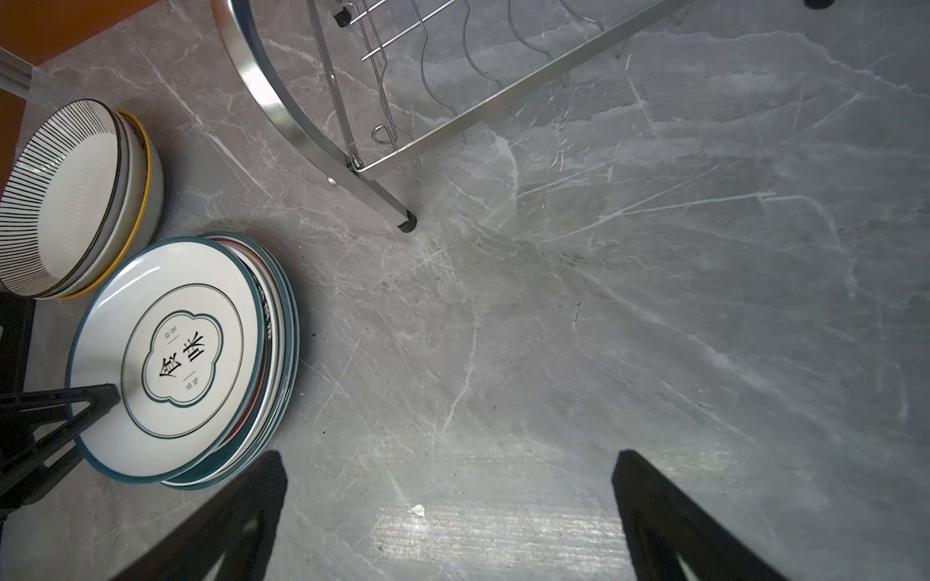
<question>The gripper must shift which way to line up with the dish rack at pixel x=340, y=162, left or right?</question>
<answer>left</answer>
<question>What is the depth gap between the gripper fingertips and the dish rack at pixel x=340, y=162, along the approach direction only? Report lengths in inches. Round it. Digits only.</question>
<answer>5</answer>
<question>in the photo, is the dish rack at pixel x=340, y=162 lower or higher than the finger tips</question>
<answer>higher</answer>
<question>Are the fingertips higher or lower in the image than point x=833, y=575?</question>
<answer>higher</answer>
